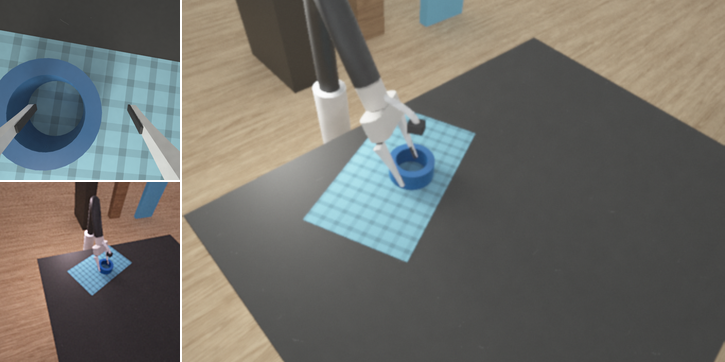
Operator: How far would I have to move to get from point (127, 54) to point (122, 159) in a straight line? (Unit: cm) Tell me briefly.
Robot: approx 15.5 cm
Operator: Estimate depth: point (127, 54). (Unit: cm) Tell me briefly.
Robot: It's roughly 17.8 cm from the lens.
Operator: So how far away from us is point (169, 41) in this picture? (Unit: cm) Tell me briefly.
Robot: The camera is 18.7 cm from point (169, 41).
Operator: At what distance from the camera does point (122, 159) appear? (Unit: cm) Tell me briefly.
Robot: Maybe 16.9 cm.
Operator: I'm checking: point (95, 71) further than 27 cm from the camera? Yes or no?
Robot: No
Operator: Estimate the true distance between point (169, 41) and point (92, 70). (Unit: cm) Tell me briefly.
Robot: approx 13.2 cm
Operator: How far is point (92, 70) from me, looking through this camera? (Unit: cm) Tell me briefly.
Robot: It's roughly 17.2 cm from the lens.
